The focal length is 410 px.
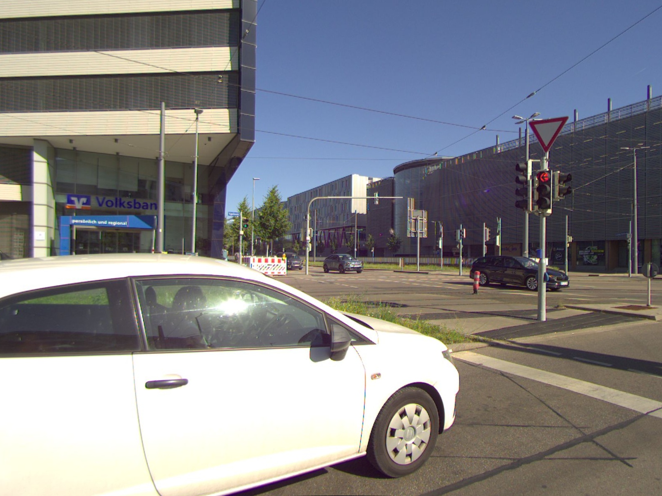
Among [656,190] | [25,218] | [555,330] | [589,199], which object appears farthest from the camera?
[589,199]

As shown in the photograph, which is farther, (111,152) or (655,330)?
(111,152)

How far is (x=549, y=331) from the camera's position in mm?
7373

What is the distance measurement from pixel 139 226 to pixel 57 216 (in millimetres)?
5542

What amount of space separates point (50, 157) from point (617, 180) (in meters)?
69.1

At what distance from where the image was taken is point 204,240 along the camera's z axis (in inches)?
1335

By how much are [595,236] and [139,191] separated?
62.9 m

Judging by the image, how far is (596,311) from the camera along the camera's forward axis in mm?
9511

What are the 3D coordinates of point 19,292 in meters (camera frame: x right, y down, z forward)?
(-1.40, 0.19, 1.89)

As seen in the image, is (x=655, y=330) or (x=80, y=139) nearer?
(x=655, y=330)

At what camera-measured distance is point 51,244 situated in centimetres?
2939

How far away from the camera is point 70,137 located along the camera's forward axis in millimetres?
27542

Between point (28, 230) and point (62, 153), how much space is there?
5695 mm

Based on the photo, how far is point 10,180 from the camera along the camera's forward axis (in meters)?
28.9

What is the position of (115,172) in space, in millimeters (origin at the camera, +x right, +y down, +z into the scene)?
(-16282, -5464, 31420)

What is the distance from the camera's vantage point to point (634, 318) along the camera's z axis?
8851mm

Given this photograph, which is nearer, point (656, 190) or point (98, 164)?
point (98, 164)

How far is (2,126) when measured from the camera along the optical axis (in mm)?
26896

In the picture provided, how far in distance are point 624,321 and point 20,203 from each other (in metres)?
35.6

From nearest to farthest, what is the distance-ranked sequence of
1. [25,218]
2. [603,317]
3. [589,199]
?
1. [603,317]
2. [25,218]
3. [589,199]

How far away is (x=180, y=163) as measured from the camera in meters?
33.5

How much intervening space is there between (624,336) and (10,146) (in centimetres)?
3591

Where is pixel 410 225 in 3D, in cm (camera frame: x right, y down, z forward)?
(675, -181, 3427)
